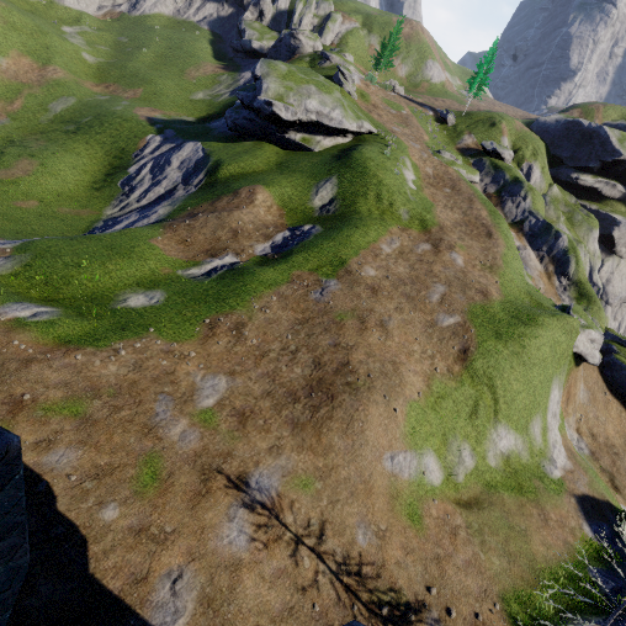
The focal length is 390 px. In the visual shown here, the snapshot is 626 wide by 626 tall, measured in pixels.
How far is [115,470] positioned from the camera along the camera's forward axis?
568 inches

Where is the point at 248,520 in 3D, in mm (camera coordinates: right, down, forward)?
(-2281, 7311, 14556)

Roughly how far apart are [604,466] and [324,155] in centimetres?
3458

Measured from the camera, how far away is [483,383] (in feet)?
76.7

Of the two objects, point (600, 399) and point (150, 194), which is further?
point (150, 194)

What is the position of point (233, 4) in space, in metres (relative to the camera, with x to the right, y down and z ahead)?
(-14.57, -56.74, 69.35)

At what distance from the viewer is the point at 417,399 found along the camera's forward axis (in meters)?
20.6

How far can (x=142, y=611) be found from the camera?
11.6 meters

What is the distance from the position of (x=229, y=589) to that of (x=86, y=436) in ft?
24.1

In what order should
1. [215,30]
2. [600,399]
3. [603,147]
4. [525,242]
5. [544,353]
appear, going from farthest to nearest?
1. [215,30]
2. [603,147]
3. [525,242]
4. [600,399]
5. [544,353]

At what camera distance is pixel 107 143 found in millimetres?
44190

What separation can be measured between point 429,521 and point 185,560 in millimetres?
10451

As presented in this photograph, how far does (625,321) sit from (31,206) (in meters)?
80.0

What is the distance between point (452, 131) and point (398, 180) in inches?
1071

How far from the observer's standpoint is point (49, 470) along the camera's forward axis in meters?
13.7

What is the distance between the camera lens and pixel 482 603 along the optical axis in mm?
15714

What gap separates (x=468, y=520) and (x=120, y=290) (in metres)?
22.2

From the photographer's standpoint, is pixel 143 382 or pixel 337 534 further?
pixel 143 382

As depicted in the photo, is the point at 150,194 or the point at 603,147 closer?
the point at 150,194

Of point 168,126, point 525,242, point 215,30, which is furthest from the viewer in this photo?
point 215,30

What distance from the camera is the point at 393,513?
17331 millimetres

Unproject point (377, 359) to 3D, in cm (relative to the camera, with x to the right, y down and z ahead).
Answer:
(347, 240, 2116)

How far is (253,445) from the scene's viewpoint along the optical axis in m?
17.0
